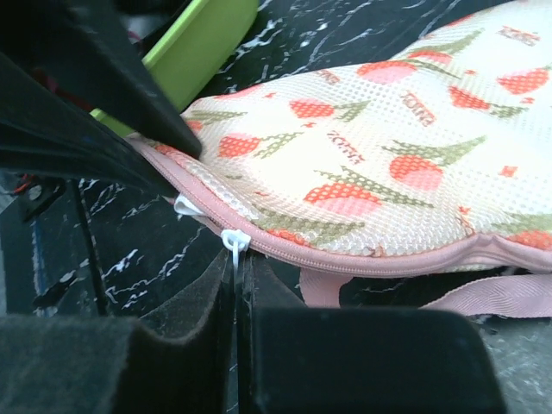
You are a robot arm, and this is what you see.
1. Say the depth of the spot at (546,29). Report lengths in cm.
19.7 centimetres.
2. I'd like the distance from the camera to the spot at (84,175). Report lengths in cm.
14.5 centimetres.
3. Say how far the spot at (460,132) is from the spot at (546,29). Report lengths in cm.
7.8 centimetres.
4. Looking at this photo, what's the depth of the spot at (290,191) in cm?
14.0 centimetres.
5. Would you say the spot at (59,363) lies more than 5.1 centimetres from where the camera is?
No.
